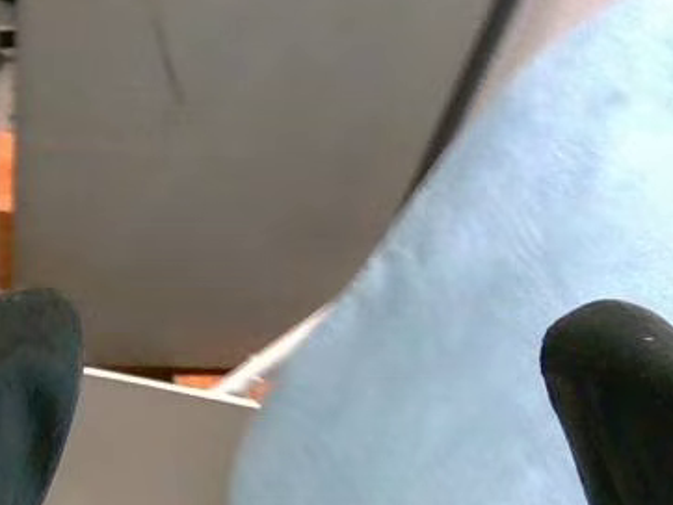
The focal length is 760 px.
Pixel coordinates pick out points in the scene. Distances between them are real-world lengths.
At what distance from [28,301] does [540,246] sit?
323mm

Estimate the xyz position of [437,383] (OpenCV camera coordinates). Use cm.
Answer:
(4.9, 6.6, 38.3)

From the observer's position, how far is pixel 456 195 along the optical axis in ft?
1.469

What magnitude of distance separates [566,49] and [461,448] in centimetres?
22.6

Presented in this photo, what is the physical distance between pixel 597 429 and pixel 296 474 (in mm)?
373

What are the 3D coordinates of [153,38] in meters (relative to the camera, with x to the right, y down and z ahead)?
(-0.155, -0.181, 0.628)

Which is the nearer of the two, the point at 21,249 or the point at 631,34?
the point at 631,34

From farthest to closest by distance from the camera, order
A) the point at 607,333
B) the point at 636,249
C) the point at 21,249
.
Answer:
1. the point at 21,249
2. the point at 636,249
3. the point at 607,333

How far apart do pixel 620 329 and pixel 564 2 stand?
63.9 centimetres

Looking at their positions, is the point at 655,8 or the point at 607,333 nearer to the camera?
the point at 607,333

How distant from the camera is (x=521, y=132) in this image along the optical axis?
43.2 cm

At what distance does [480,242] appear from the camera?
41.6 centimetres

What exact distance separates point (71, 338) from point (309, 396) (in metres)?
0.395

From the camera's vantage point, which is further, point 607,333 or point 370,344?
point 370,344

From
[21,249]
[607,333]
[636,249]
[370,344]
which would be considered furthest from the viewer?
[21,249]

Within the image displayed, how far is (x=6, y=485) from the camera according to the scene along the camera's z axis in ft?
0.238

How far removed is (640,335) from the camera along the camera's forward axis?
0.294ft

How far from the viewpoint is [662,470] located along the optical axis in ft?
0.266

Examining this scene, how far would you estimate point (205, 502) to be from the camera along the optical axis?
532mm

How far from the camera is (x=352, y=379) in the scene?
447 millimetres

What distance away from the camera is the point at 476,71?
70.3 centimetres

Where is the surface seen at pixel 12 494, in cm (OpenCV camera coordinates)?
(-3.4, 2.5, 7.4)

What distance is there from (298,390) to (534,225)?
193mm
